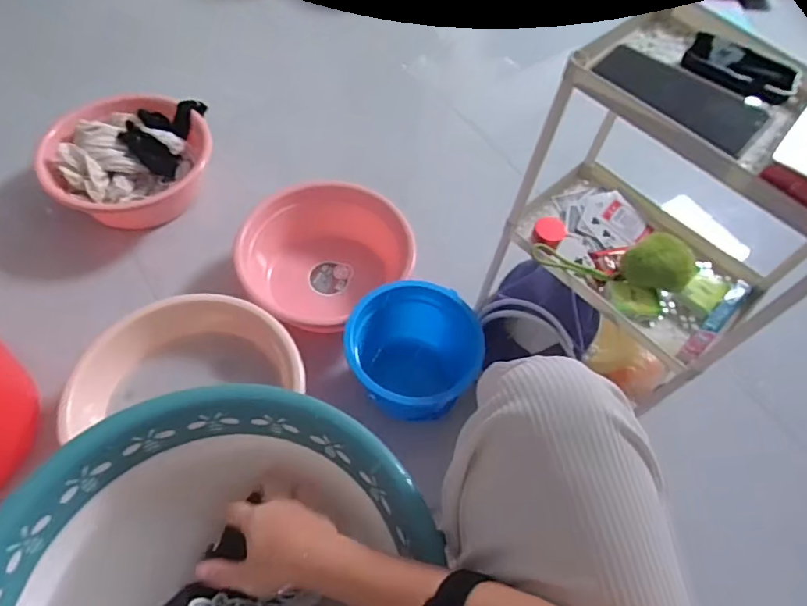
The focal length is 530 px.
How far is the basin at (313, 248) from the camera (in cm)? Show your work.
Opposite edges: (232, 257), (416, 257)
Actual size: about 33.7 cm
Size in pixels = 416 - 232 = 184 px
Distance = focal length * actual size / size in pixels = 530 * 33.7 / 184 = 97.1 cm
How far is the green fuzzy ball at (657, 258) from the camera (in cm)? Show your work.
Opposite edges: (618, 268), (697, 268)
Actual size: about 10.1 cm
Size in pixels = 697 - 618 = 79 px
Distance = focal length * actual size / size in pixels = 530 * 10.1 / 79 = 67.8 cm
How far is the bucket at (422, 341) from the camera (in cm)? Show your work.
Opposite edges: (344, 350), (484, 350)
Actual size: about 22.2 cm
Size in pixels = 484 - 344 = 140 px
Distance = focal length * actual size / size in pixels = 530 * 22.2 / 140 = 84.0 cm
